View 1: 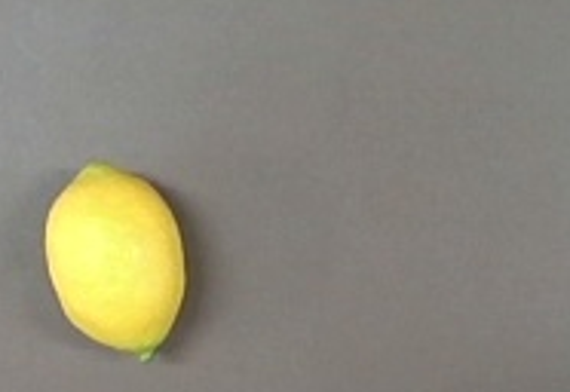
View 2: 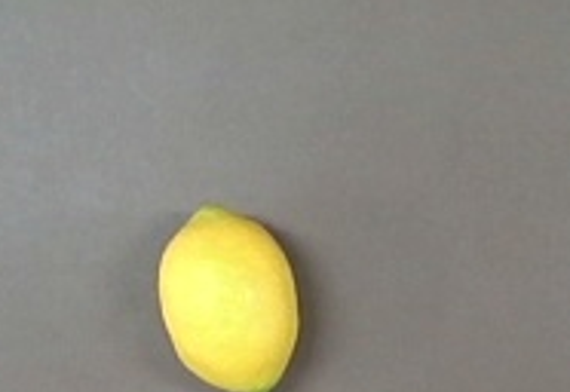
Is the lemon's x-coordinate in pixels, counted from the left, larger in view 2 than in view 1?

yes

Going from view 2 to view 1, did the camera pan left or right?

right

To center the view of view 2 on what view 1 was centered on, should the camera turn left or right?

right

